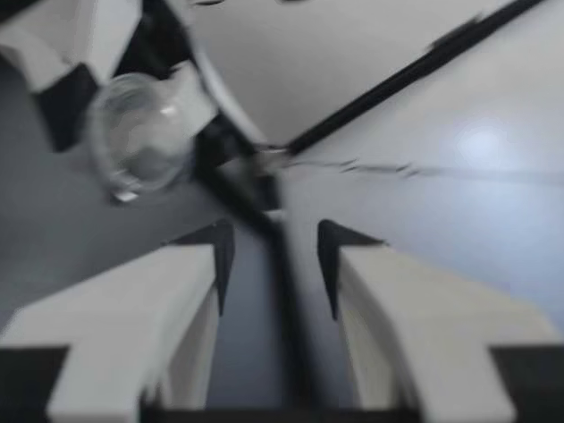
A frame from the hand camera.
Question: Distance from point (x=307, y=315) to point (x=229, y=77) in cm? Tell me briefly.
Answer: roughly 39.5 cm

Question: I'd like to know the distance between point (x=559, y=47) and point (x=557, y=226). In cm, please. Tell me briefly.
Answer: Somewhere around 22.5 cm.

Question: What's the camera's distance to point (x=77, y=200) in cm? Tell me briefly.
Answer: 45.5 cm from the camera.

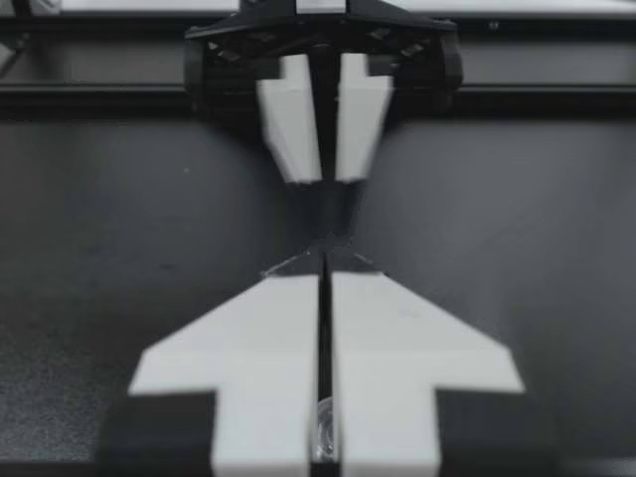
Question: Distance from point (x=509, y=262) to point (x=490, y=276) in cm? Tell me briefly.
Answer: roughly 2.0 cm

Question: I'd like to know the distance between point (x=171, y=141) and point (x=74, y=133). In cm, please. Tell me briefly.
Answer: Somewhere around 8.6 cm.

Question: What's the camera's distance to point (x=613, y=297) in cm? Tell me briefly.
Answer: 40.2 cm from the camera.

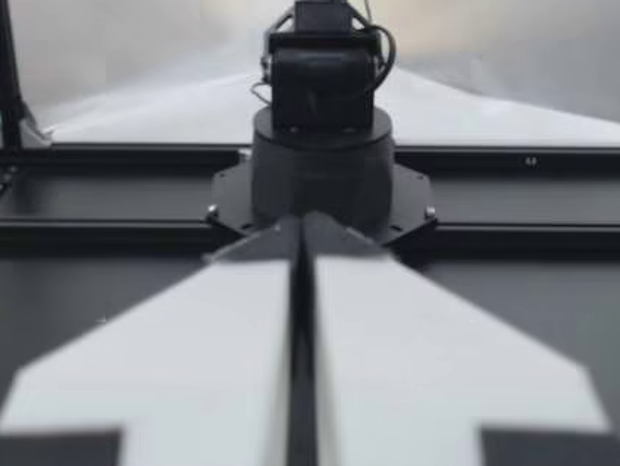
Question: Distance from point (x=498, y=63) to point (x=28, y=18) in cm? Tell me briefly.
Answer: roughly 49.9 cm

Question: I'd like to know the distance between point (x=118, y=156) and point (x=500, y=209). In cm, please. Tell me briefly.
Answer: Somewhere around 35.2 cm.

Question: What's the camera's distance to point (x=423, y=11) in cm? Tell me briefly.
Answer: 101.7 cm from the camera.

